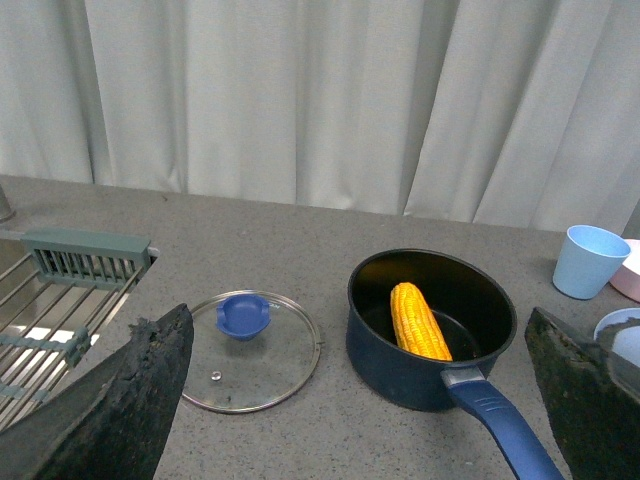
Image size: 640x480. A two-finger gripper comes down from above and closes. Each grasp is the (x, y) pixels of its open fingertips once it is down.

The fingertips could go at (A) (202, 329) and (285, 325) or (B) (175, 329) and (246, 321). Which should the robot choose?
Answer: A

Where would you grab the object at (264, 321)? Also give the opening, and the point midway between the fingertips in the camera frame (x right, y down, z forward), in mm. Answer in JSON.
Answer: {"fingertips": [[208, 338], [280, 331]], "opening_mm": 76, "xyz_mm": [-80, 96, 431]}

